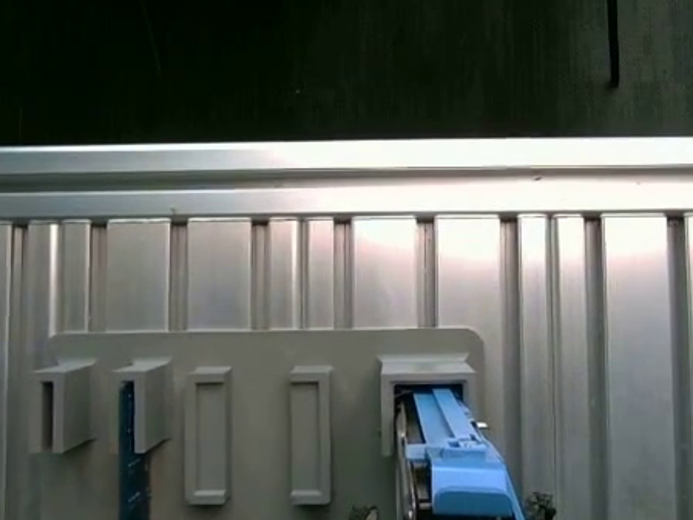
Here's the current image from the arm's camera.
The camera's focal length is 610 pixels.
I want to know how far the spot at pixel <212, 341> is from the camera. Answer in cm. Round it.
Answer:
28 centimeters
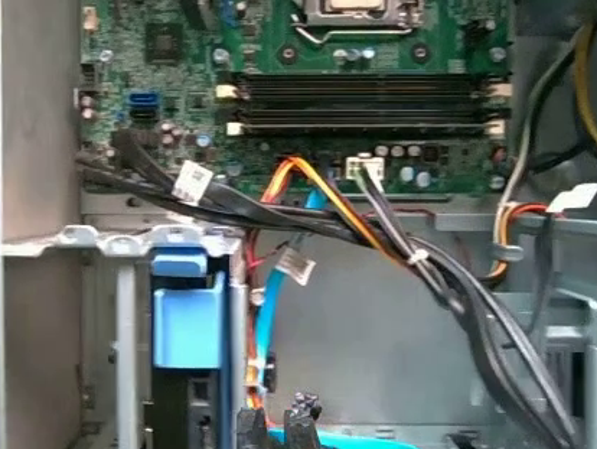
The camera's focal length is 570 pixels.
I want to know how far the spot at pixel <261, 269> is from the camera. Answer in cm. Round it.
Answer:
30 centimeters
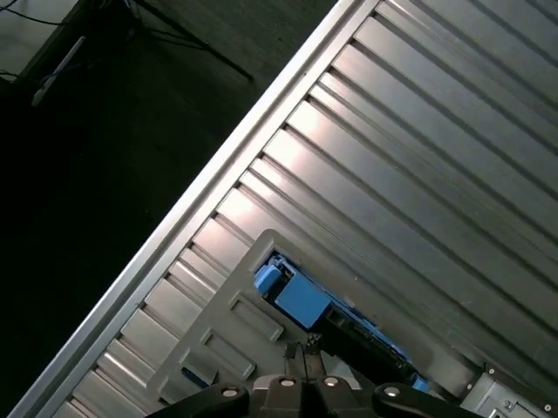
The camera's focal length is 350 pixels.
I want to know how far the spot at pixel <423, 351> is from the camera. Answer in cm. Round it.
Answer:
35 centimeters
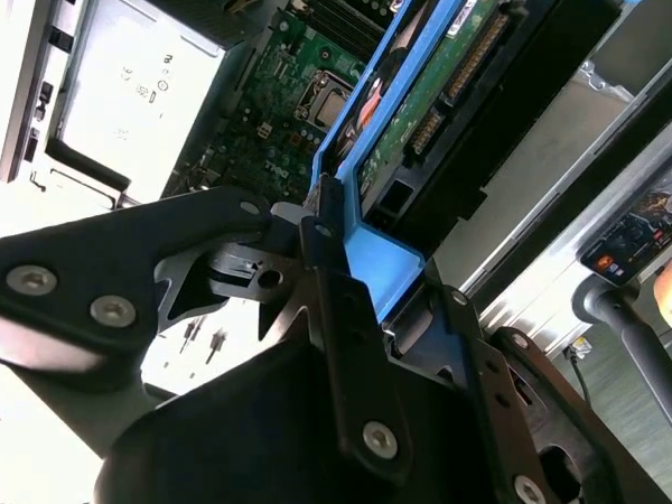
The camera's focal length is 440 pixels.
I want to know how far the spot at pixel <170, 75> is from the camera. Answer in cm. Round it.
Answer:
28 centimeters
